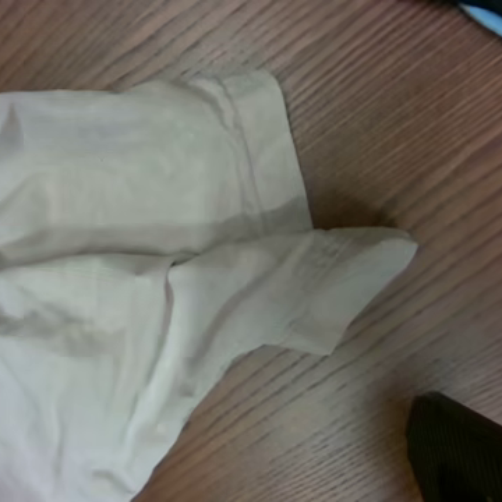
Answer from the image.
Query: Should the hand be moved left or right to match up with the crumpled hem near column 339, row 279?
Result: right
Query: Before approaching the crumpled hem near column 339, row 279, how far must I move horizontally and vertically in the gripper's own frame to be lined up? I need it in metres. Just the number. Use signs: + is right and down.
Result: [0.082, 0.055]
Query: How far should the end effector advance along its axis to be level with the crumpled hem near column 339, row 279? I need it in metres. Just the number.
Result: 0.162
